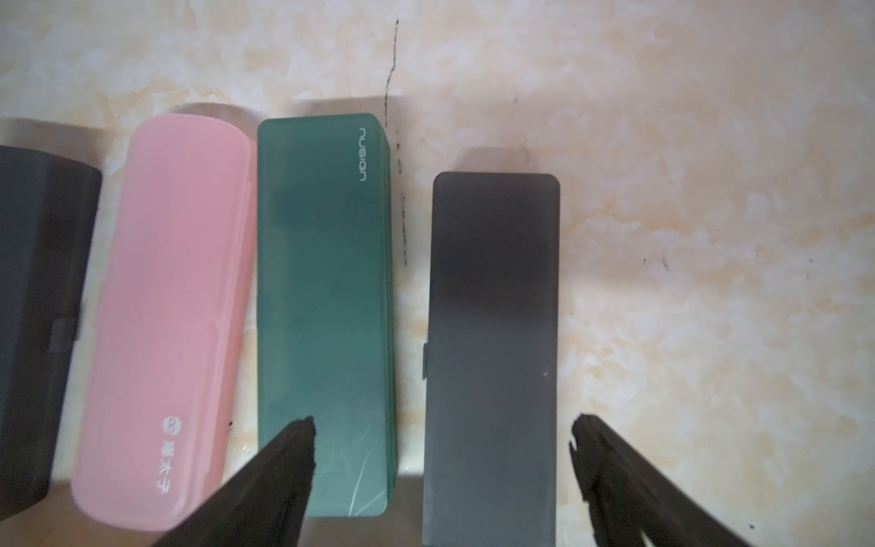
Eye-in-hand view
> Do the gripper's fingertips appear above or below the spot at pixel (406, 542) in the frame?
above
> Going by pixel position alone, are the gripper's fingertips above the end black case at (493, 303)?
no
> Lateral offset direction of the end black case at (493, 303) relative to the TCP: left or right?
right
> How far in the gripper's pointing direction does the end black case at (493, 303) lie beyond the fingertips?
about 8 cm
